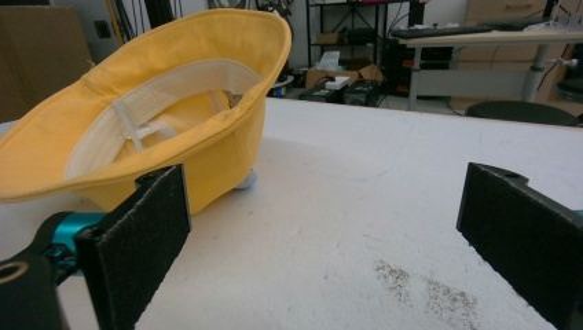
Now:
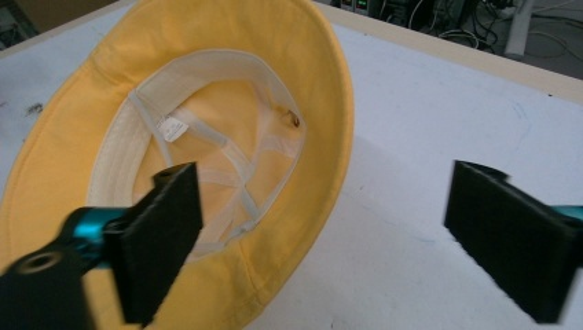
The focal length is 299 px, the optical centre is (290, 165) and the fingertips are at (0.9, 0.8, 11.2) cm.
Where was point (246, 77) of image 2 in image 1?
[210, 87]
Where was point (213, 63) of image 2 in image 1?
[185, 78]
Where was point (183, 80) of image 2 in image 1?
[159, 96]
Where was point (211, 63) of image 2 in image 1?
[183, 77]
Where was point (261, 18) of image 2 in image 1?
[225, 31]
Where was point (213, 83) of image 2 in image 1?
[182, 100]
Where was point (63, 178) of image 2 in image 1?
[44, 154]
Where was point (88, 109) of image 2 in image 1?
[75, 109]
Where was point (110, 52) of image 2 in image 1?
[102, 73]
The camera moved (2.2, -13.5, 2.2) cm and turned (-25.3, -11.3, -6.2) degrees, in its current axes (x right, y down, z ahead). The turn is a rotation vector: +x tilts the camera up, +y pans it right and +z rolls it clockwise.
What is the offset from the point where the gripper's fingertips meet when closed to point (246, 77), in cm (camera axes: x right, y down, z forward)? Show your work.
Match in image 1: (210, 87)
Lens distortion: small
Corrected for the turn = (210, 87) rotated by (25.3, 11.3, 6.2) degrees = (278, -87)
Shift in y = -87 - 77 = -164 px
Pixels from centre = -87 - 165 = -252 px
Depth = (focal length * move down - pixels from centre * move ahead) / shift = (299 * (-13.5) - (-252) * 2.2) / (-164) = (-4036.5 - (-554.4)) / (-164) = -3482.1 / (-164) = 21.2 cm
Right of the camera = (x - centre x) * depth / focal length = (246 - 290) * 21.2 / 299 = -3.1 cm
Down from the camera = (y - centre y) * depth / focal length = (77 - 165) * 21.2 / 299 = -6.2 cm
Offset = (right, down, depth) - fingertips = (-3.1, -6.2, 21.2) - (0.9, 0.8, 11.2) = (-4.0, -7.0, 10.0) cm
Between the fingers? no
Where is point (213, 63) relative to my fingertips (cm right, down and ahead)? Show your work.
Match in image 1: (185, 78)
Lens distortion: small
Corrected for the turn = (185, 78) rotated by (25.3, 11.3, 6.2) degrees = (249, -101)
Shift in y = -101 - 63 = -164 px
Pixels from centre = -101 - 165 = -266 px
Depth = (focal length * move down - pixels from centre * move ahead) / shift = (299 * (-13.5) - (-266) * 2.2) / (-164) = (-4036.5 - (-585.2)) / (-164) = -3451.3 / (-164) = 21.0 cm
Right of the camera = (x - centre x) * depth / focal length = (213 - 290) * 21.0 / 299 = -5.4 cm
Down from the camera = (y - centre y) * depth / focal length = (63 - 165) * 21.0 / 299 = -7.2 cm
Offset = (right, down, depth) - fingertips = (-5.4, -7.2, 21.0) - (0.9, 0.8, 11.2) = (-6.3, -8.0, 9.8) cm
Between the fingers? no
